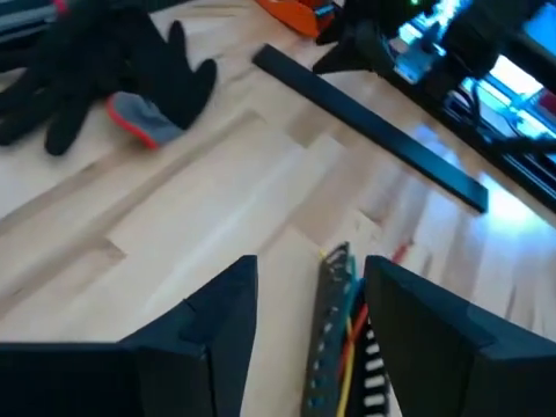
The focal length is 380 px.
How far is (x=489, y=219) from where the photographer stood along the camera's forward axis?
20.99 inches

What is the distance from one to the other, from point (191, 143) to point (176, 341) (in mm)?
349

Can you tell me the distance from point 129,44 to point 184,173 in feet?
0.534

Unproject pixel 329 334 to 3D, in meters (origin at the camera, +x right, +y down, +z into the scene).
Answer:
(0.042, 0.103, 0.308)

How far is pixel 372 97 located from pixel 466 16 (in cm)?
16.9

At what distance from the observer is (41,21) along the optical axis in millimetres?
368

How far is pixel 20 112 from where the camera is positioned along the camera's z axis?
301mm

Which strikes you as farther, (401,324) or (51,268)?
(51,268)

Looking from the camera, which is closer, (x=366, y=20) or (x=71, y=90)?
(x=71, y=90)

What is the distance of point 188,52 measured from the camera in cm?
47.1

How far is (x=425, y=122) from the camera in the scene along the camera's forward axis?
0.610m

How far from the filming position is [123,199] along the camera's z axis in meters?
0.315

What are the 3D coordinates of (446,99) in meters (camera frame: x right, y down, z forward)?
(0.284, -0.185, 0.638)

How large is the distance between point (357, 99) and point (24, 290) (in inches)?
18.99

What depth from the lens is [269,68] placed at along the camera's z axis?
1.667 feet

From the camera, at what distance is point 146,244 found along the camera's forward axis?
0.301 meters

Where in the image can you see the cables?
(351,336)

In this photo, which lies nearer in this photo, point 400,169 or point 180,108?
point 180,108
